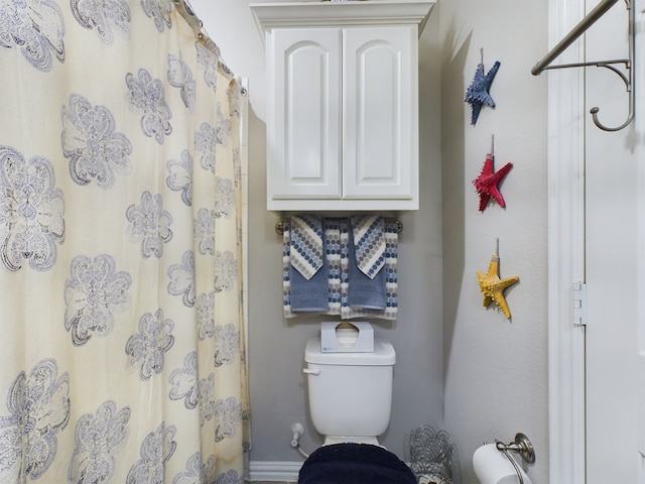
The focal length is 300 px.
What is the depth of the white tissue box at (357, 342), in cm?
130.4
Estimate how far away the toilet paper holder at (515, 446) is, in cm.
83.3
